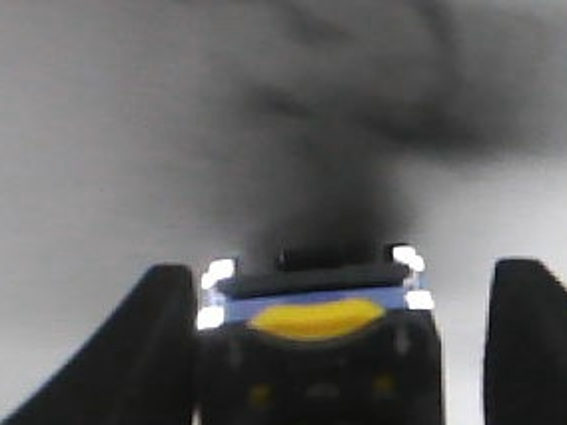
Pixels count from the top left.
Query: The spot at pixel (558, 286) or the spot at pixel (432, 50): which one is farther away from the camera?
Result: The spot at pixel (432, 50).
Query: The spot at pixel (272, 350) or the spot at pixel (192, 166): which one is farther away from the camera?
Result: The spot at pixel (192, 166).
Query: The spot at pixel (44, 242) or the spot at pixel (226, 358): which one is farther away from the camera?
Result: The spot at pixel (44, 242).
